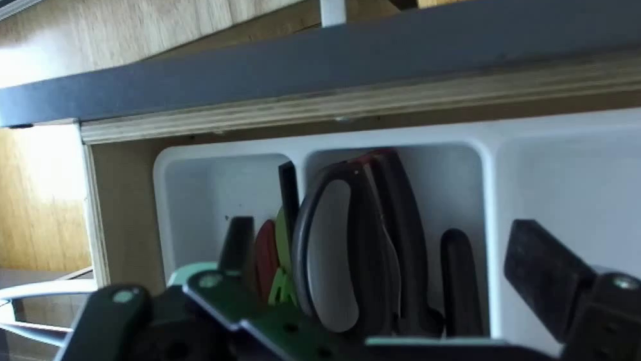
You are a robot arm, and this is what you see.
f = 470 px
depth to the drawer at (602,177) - 0.23 m
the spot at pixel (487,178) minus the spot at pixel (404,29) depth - 0.07 m
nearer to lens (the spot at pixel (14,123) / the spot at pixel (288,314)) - the spot at pixel (288,314)
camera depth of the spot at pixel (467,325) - 0.24 m
